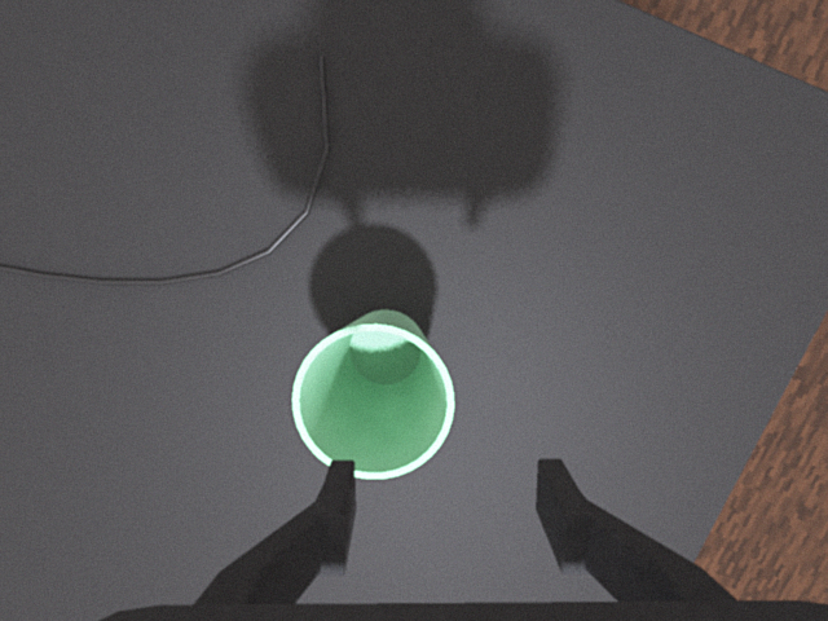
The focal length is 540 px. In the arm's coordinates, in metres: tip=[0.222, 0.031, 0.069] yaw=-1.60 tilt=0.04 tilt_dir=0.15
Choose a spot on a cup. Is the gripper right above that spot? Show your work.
Cup: at (374, 396)
Where the gripper would land: (431, 363)
Gap right in the picture ≈ -0.034 m
Gap up in the picture ≈ -0.031 m
Picture right, in the arm's axes = (cos(yaw), sin(yaw)) = (cos(-1.60), sin(-1.60)) = (-0.029, -1.000)
Picture up, in the arm's axes = (-sin(yaw), cos(yaw)) = (1.000, -0.029)
Move = gap right × picture right + gap up × picture up = -0.034 × (-0.029, -1.000) + (-0.031) × (1.000, -0.029) = (-0.030, 0.035) m
Goal = tip + move = (0.222, 0.031) + (-0.030, 0.035) = (0.192, 0.066) m
Distance to move = √((-0.030)² + 0.035²) = 0.046 m
Lined up (within 0.02 m)? 0.046 ≥ 0.02, so no
